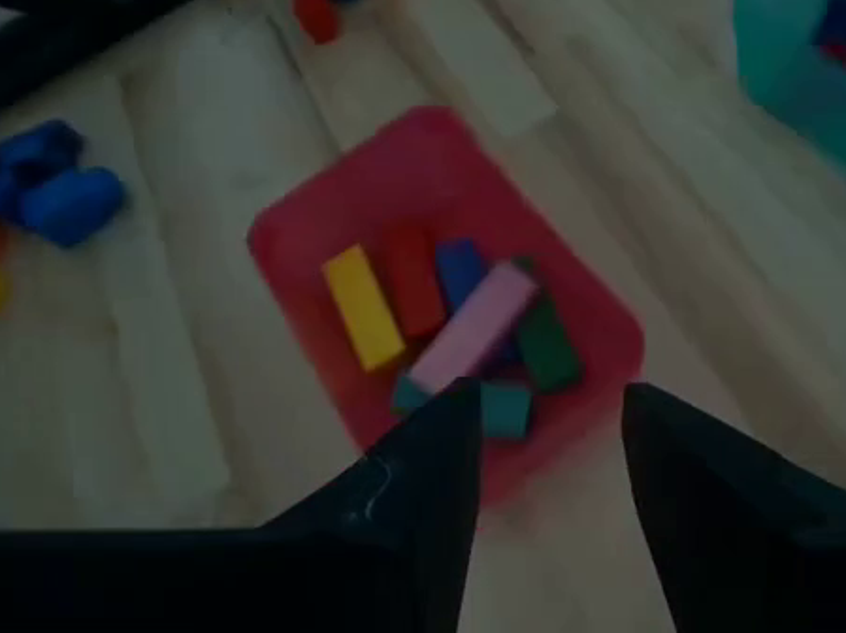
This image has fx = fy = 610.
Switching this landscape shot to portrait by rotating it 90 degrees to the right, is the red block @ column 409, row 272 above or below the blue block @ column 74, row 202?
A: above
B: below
B: below
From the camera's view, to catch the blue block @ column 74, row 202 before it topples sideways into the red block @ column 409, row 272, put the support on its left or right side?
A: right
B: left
A: right
